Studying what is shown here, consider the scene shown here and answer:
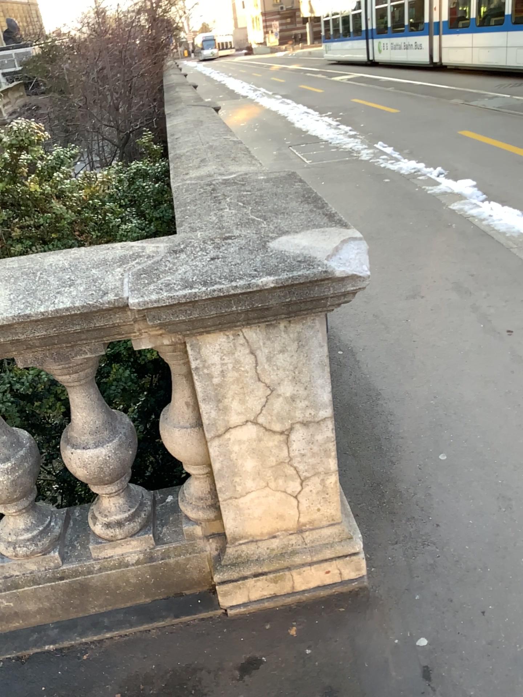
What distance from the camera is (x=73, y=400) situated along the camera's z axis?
148 cm

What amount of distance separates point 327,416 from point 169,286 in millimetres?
596

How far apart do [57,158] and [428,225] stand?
286 cm

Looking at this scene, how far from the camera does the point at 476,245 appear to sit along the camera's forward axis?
413 cm

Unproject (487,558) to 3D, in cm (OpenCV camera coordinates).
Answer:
(70, 67, 177)

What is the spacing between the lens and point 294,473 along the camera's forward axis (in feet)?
5.20

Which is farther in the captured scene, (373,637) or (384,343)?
(384,343)

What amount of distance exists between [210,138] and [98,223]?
712mm

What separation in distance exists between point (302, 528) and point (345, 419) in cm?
86

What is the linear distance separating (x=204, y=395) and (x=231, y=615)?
2.36 feet

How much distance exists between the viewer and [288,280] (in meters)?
1.19

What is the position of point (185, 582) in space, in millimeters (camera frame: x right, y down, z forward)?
(-228, 735, 1750)

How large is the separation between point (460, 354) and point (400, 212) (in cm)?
240

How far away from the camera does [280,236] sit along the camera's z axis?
1324 millimetres

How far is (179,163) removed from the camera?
230 centimetres

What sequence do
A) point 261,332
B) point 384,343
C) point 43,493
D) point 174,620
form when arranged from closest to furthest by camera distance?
point 261,332 → point 174,620 → point 43,493 → point 384,343

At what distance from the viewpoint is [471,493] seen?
2018mm

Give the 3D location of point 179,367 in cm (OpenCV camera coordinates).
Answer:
(-21, 7, 148)

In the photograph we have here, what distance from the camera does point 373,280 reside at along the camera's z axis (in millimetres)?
3758

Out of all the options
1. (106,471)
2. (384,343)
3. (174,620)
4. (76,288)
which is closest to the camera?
(76,288)

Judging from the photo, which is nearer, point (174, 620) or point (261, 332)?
point (261, 332)

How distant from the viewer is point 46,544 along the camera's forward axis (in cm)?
167
